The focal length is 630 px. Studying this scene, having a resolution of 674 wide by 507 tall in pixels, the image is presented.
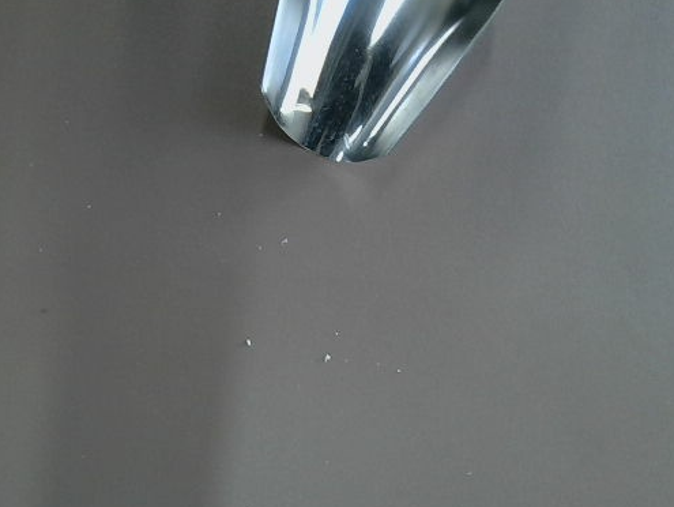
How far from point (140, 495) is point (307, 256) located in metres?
0.151

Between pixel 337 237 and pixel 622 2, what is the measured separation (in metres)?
0.180

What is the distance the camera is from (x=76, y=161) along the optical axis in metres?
0.313

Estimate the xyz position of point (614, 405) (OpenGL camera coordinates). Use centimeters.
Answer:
(13.9, -7.6, -32.2)

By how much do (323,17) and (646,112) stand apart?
0.165 metres

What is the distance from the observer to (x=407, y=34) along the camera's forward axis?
11.43 inches

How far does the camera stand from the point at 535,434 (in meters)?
0.322

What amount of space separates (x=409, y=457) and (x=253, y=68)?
8.30 inches

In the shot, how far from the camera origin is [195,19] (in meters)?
0.312

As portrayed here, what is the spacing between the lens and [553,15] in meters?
0.315

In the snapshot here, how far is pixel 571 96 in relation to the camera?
31.7 centimetres

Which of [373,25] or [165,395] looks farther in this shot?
[165,395]

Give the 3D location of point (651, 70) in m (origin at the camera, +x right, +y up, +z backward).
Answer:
(0.153, 0.089, -0.317)

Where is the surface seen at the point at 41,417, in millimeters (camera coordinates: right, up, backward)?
(-153, -85, -317)

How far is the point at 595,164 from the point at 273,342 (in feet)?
0.600

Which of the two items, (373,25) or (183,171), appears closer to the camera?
(373,25)

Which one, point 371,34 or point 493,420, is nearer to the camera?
point 371,34

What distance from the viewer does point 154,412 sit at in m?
0.318

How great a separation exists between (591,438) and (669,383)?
1.84 inches

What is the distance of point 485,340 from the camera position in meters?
0.320

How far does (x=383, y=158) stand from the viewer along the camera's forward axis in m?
0.316
